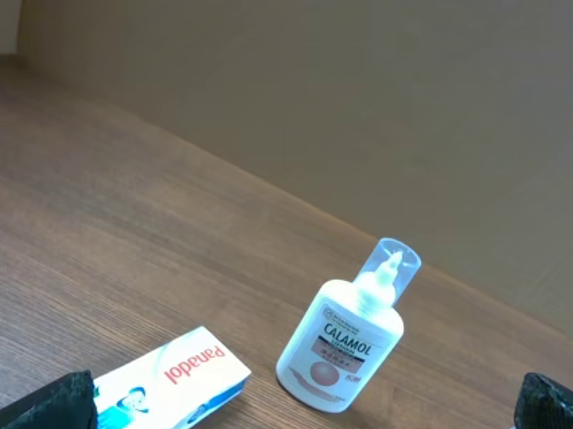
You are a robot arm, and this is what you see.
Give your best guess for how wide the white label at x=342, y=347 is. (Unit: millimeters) 53 millimeters
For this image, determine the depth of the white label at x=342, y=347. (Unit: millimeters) 291 millimeters
